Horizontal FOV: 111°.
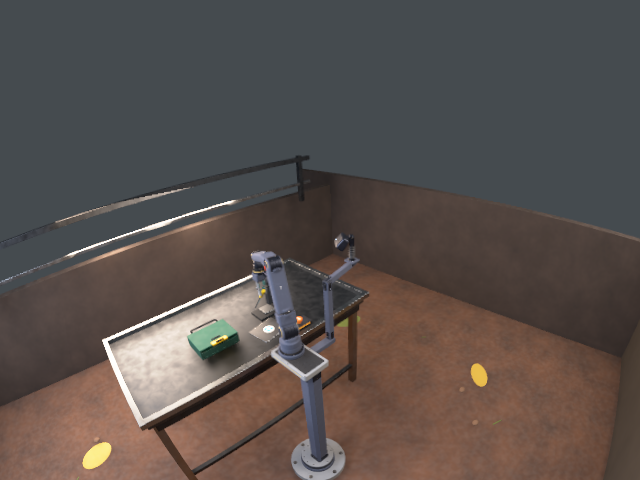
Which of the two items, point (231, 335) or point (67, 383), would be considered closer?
point (231, 335)

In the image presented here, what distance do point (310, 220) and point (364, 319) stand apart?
1.613 metres

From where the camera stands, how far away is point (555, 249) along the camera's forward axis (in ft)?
8.430

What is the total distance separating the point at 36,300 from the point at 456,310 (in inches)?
166.83

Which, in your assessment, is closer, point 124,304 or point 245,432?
point 245,432

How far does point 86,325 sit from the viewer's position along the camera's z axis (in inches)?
101.41

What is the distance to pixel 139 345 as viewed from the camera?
1.807 m

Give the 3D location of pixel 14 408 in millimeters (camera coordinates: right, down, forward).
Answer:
(-2987, 1647, 1933)

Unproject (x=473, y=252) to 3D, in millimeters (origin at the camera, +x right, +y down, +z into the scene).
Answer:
(1631, 133, 3255)

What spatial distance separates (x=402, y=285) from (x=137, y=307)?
3038 millimetres

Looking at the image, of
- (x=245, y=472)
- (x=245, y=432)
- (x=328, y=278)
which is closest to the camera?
(x=328, y=278)

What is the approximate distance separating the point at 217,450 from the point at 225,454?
29.0cm

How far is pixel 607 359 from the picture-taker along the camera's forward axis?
223.4 cm

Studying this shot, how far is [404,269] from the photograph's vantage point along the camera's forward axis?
158.31 inches

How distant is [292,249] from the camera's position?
4304 mm

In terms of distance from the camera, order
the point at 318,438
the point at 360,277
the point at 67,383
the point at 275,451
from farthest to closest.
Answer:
the point at 360,277, the point at 67,383, the point at 275,451, the point at 318,438

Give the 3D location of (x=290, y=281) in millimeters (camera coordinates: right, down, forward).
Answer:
(-226, 318, 2512)

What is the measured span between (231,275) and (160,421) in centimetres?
248.6

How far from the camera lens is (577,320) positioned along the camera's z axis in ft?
8.291

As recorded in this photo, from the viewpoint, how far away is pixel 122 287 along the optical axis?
9.187 ft

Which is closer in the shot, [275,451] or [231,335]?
[231,335]

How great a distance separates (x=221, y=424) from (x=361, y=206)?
119.41 inches

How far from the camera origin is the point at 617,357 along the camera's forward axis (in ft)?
7.255
